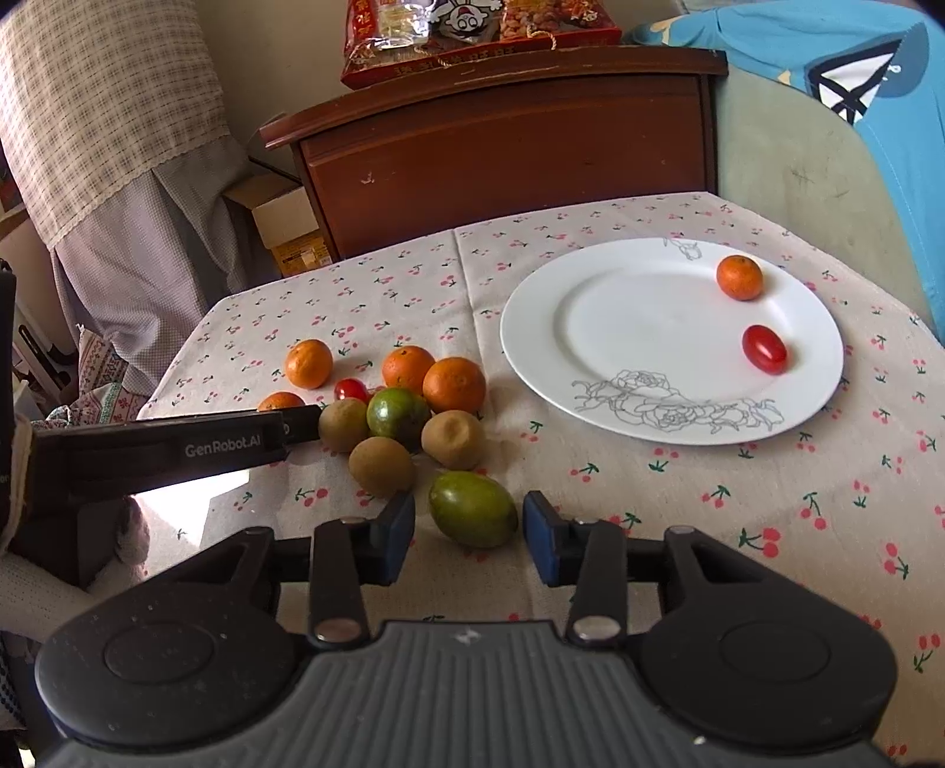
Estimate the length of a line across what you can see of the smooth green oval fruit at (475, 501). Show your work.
Actual size ≈ 2.7 cm
Edge pixels: (461, 545), (484, 475)
Size in pixels = √((484 - 461)² + (545 - 475)²) = 74 px
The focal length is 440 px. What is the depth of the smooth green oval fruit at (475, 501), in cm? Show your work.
Depth = focal length × actual size / size in pixels = 440 × 2.7 / 74 = 16.1 cm
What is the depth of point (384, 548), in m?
0.094
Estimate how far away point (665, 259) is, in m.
0.281
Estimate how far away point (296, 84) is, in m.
0.641
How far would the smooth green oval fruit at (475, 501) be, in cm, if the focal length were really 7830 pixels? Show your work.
Depth = focal length × actual size / size in pixels = 7830 × 2.7 / 74 = 285.7 cm
